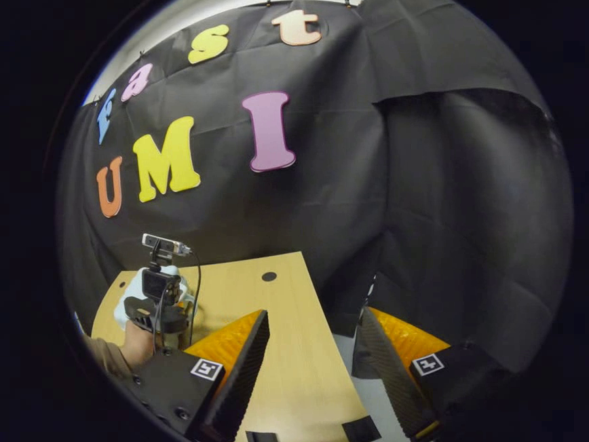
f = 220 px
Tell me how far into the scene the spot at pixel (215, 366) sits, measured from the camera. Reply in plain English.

Looks like 6.9 cm.

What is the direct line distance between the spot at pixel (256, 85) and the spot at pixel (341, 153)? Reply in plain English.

Just about 43.3 cm.

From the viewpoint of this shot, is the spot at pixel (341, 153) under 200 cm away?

Yep

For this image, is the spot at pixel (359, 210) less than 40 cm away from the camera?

Nope

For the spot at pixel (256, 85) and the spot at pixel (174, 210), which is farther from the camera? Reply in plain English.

It would be the spot at pixel (174, 210).

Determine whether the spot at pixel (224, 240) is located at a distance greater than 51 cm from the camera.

Yep

